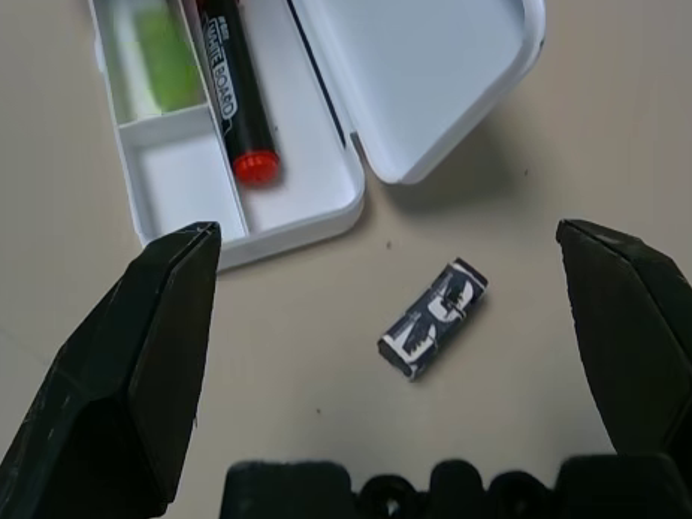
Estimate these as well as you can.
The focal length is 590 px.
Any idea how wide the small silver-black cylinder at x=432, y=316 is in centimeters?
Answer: Roughly 1.6 cm
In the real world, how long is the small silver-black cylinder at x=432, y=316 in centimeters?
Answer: Roughly 4.4 cm
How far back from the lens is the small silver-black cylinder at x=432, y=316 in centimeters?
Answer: Roughly 20.1 cm
